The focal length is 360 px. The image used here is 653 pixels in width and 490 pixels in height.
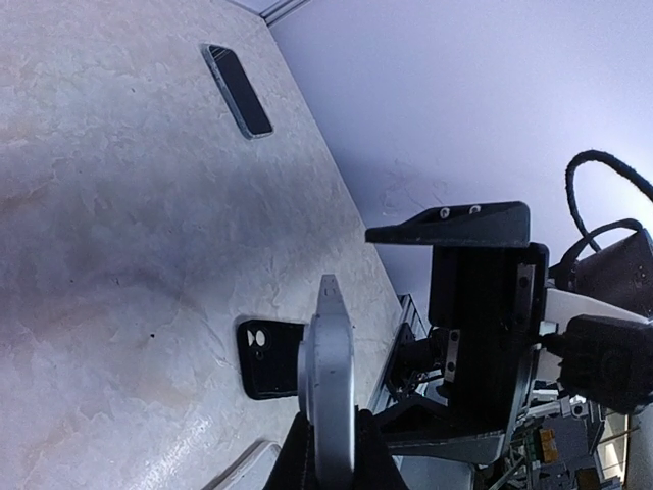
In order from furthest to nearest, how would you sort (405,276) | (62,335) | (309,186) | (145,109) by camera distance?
(405,276), (309,186), (145,109), (62,335)

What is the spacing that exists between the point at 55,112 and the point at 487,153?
2.346 ft

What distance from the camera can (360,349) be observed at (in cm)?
52.0

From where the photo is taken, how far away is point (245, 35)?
22.19 inches

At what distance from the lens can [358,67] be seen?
0.711 m

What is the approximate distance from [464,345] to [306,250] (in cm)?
31.4

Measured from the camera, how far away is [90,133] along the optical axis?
238mm

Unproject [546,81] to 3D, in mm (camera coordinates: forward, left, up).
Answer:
(584, -442, 332)

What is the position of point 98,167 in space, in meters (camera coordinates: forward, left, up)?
(0.239, 0.179, 0.061)

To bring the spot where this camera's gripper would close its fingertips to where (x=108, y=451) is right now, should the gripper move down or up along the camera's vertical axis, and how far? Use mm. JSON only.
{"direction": "down", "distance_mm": 78}

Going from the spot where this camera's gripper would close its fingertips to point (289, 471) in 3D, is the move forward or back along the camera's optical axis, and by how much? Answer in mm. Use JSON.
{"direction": "back", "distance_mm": 30}

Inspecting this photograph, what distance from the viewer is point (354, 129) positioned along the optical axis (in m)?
0.754

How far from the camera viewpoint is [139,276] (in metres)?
0.246

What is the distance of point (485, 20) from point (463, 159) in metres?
0.304

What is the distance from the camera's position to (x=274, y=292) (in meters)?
0.391

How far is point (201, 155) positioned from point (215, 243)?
0.100 meters

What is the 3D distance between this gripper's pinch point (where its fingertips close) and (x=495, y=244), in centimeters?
11.0

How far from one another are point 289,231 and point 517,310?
1.090 feet

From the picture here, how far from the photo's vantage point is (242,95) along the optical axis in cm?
45.4

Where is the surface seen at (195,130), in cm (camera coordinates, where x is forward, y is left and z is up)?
(36.2, 14.4, 12.6)

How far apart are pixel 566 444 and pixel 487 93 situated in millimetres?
3981

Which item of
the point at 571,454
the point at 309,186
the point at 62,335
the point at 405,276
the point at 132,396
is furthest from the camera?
the point at 571,454

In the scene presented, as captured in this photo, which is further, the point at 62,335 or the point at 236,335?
the point at 236,335

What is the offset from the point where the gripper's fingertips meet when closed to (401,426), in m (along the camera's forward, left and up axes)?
(0.065, -0.035, -0.038)

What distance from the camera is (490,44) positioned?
602mm

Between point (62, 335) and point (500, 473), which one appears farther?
point (500, 473)

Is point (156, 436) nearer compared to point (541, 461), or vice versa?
point (156, 436)
